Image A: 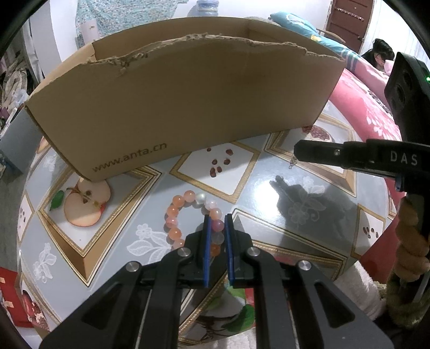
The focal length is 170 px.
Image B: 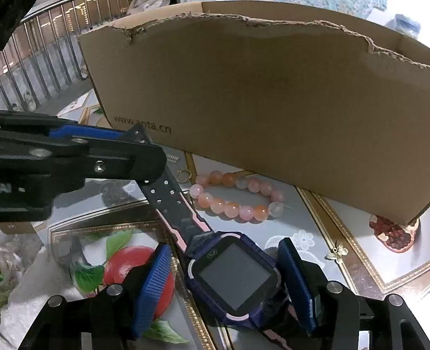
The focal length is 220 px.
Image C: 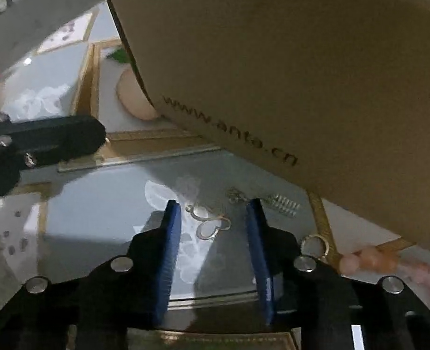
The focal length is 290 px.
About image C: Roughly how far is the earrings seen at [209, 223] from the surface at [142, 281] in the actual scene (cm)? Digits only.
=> 5.9
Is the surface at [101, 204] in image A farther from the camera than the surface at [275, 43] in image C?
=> yes
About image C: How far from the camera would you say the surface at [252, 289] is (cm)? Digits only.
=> 11.5
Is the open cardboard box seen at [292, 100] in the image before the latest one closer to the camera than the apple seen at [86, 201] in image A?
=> yes
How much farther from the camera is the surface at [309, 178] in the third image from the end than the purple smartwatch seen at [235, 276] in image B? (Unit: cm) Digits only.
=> 5.6
